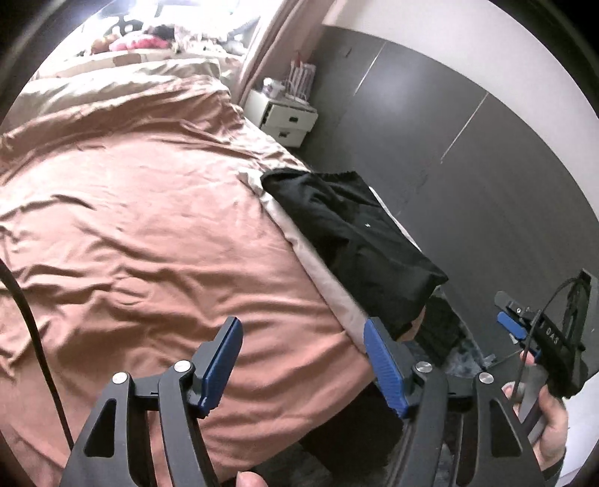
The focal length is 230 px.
**Assess if the point at (218, 359) is at a larger distance from the camera than the point at (479, 348). Answer yes or no.**
no

**Estimate the distance from the camera to the point at (294, 276). (Unit: centimetres)**
approximately 37.9 cm

**Please report the distance between the lens and the point at (456, 207). (Unit: centimetres)**
approximately 106.3 cm

**Find the depth of the point at (410, 305). (Unit: centimetres)**
approximately 29.4 cm

**distance camera the point at (397, 99)
(Unit: centimetres)**
approximately 106.1 cm

**What's the camera's distance to the point at (162, 212) in centimetres?**
approximately 34.8 cm

